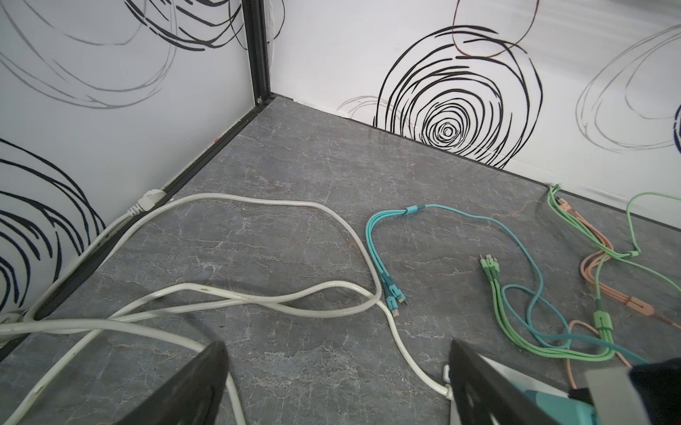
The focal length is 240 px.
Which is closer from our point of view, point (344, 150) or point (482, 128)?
point (344, 150)

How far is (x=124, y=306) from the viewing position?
0.240 meters

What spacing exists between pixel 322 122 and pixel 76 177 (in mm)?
384

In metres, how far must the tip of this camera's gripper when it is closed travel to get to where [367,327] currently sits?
0.195

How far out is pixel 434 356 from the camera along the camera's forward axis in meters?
0.265

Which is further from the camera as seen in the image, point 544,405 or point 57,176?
point 57,176

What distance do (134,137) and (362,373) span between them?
41.1cm

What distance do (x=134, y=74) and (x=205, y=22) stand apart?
0.150 meters

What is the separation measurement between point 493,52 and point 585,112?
198 mm

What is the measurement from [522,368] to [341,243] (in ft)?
0.825

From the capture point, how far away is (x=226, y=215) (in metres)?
0.332

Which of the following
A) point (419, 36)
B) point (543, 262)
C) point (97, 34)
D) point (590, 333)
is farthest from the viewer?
point (419, 36)

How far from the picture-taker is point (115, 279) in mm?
263

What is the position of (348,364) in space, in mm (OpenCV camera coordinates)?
(10, 145, 248)

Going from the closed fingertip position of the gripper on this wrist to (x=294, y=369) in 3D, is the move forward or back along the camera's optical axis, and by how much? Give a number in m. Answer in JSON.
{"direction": "forward", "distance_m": 0.145}

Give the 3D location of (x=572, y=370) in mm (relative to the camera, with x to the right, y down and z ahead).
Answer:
(276, 170, 279)

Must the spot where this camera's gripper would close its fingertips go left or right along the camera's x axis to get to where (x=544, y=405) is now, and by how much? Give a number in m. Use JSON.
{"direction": "right", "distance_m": 0.165}

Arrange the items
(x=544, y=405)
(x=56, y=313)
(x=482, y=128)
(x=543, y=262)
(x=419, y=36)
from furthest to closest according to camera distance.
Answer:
1. (x=482, y=128)
2. (x=419, y=36)
3. (x=543, y=262)
4. (x=56, y=313)
5. (x=544, y=405)

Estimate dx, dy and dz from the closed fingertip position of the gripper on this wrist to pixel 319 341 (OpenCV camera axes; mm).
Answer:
(-19, 77, 163)

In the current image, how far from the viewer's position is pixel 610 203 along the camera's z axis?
505 mm

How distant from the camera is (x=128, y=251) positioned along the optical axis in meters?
0.283

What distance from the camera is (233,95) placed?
0.497 meters

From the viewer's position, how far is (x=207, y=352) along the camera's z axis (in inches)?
3.25

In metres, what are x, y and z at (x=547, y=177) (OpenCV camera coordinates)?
(0.456, -0.077, 0.516)

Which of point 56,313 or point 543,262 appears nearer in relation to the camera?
point 56,313

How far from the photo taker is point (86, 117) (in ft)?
0.903

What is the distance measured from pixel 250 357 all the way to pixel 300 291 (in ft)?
0.260
